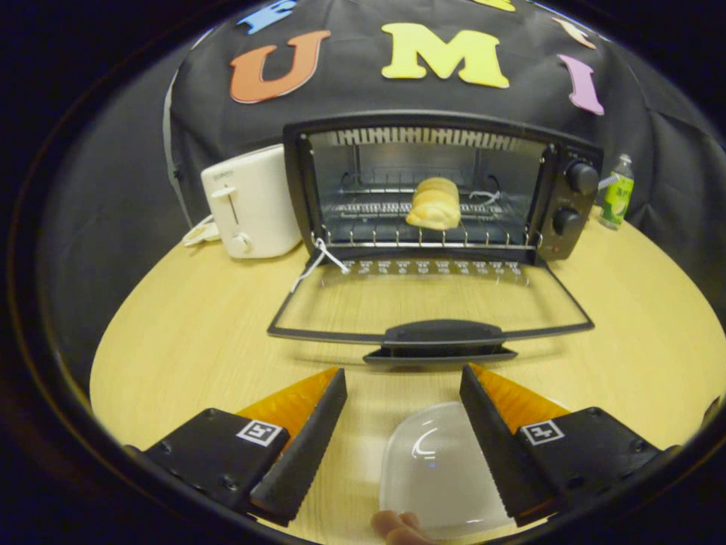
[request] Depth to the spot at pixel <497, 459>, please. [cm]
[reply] The camera is 5.5 cm from the spot at pixel <497, 459>.
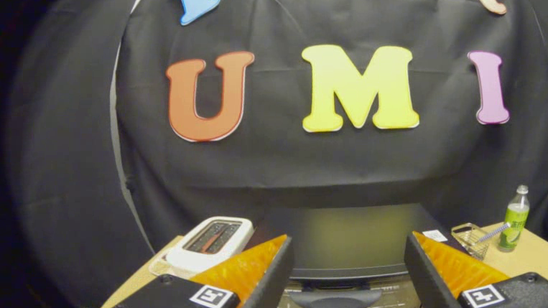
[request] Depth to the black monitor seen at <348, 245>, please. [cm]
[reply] The camera is 29.5 cm from the black monitor seen at <348, 245>.
